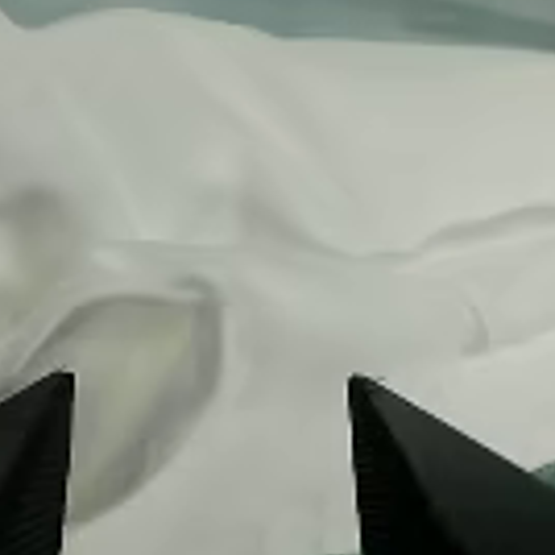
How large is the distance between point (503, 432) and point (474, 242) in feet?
0.36

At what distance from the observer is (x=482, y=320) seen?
377 millimetres

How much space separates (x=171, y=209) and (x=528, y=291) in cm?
18.9

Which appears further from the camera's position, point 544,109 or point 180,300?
point 544,109

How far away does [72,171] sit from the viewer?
8.95 inches

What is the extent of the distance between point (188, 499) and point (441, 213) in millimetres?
124

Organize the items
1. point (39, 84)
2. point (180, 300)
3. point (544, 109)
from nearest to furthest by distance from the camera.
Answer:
point (39, 84)
point (180, 300)
point (544, 109)

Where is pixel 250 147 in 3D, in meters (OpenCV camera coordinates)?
(-0.007, -0.035, 0.262)

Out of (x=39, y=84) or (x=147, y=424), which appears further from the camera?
(x=147, y=424)

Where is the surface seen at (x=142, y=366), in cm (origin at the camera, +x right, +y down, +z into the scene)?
(-3.6, 2.4, 26.6)

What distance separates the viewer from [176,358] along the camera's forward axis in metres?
0.27

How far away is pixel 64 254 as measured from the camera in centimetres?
23.4

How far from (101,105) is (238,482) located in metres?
0.14

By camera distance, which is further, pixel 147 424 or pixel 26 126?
pixel 147 424

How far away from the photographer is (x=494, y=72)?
32.2 cm

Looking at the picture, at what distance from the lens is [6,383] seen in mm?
236

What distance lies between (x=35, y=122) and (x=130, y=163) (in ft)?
0.10

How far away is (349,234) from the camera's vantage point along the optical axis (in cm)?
30.4

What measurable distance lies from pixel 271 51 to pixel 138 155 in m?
0.05

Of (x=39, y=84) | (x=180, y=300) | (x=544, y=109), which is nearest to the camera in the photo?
(x=39, y=84)

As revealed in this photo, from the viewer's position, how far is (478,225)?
1.151 ft

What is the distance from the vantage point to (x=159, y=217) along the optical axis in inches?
9.84

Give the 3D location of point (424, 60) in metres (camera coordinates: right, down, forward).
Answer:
(0.044, -0.065, 0.296)
